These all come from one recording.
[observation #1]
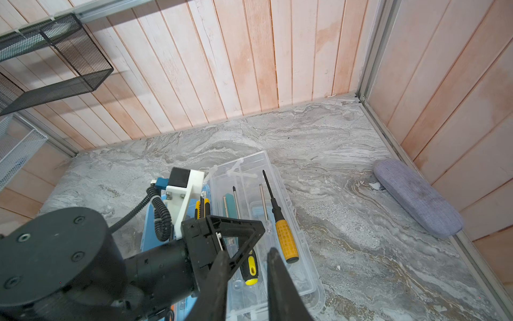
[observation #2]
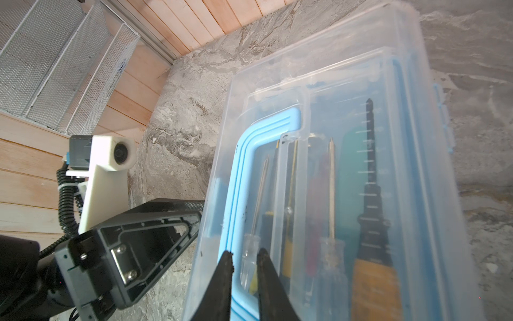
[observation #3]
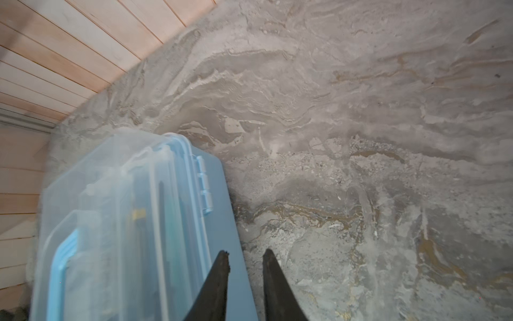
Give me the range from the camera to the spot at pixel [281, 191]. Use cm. roughly 19.7cm
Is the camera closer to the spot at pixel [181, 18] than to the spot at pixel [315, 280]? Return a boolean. false
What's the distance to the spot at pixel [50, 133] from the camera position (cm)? roughly 62.3cm
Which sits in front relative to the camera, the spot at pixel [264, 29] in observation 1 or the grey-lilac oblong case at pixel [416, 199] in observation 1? the grey-lilac oblong case at pixel [416, 199] in observation 1
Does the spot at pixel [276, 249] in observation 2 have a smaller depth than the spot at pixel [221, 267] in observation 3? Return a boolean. false
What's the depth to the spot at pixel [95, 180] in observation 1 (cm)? roughly 63.7cm
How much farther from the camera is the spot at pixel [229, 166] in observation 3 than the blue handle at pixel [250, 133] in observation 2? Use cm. 9.8cm
